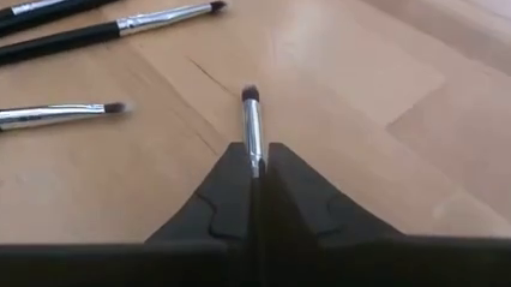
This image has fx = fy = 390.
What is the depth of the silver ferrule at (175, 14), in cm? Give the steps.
Actual size ≈ 3.9 cm
Edges: (119, 27), (210, 6)
Apparent size = √((210 - 119)² + (27 - 6)²) = 93 px
Depth = focal length · actual size / apparent size = 390 · 3.9 / 93 = 16.4 cm
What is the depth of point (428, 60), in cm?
15.2
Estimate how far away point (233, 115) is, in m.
0.126
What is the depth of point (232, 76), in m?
0.139
